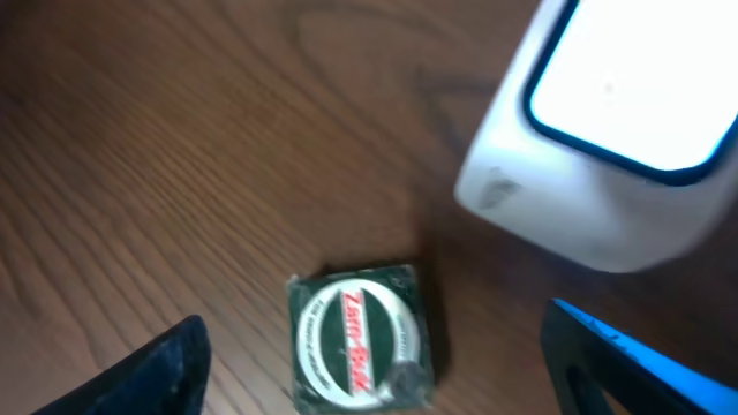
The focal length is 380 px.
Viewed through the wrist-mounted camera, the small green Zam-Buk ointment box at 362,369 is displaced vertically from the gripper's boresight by 2.6 inches down.
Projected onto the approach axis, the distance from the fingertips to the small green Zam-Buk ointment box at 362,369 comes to 2.0 inches.
